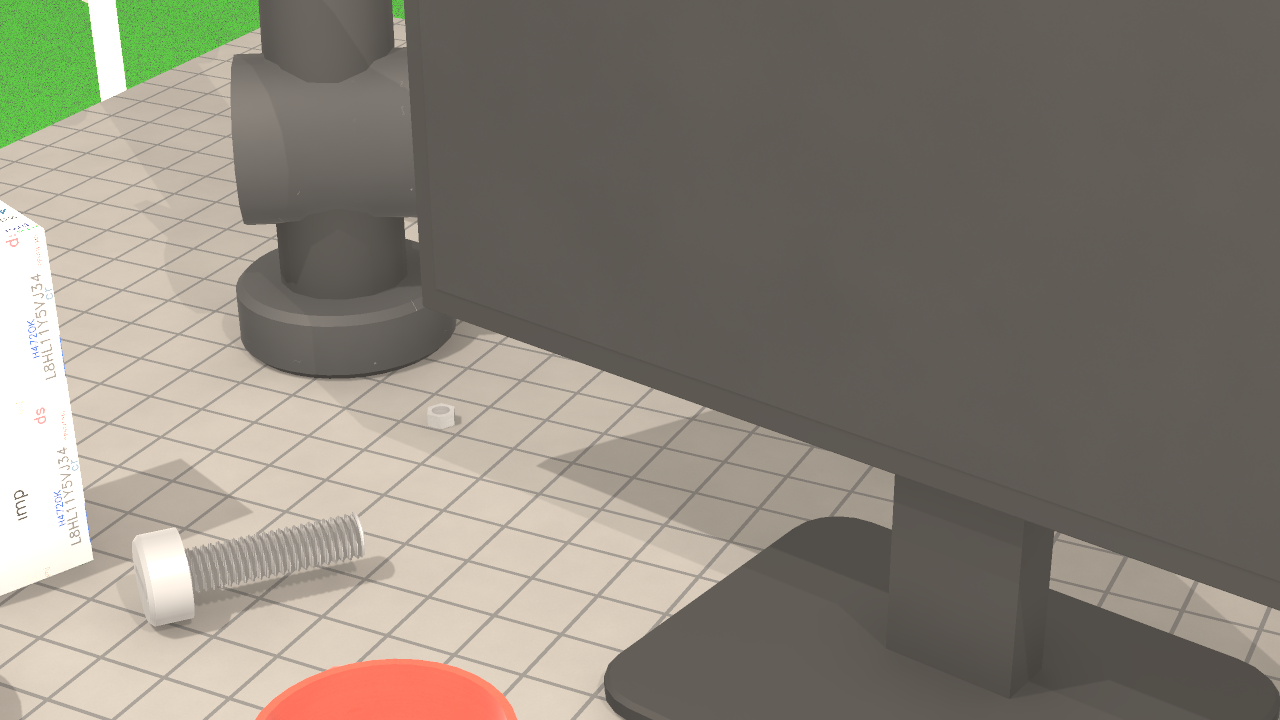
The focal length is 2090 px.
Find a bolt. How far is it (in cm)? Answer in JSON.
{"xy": [233, 561], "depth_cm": 85.7}
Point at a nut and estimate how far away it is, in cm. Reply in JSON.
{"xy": [441, 416], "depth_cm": 100.5}
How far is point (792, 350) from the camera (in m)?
0.783
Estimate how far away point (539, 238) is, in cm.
84.7
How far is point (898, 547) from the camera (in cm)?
79.8
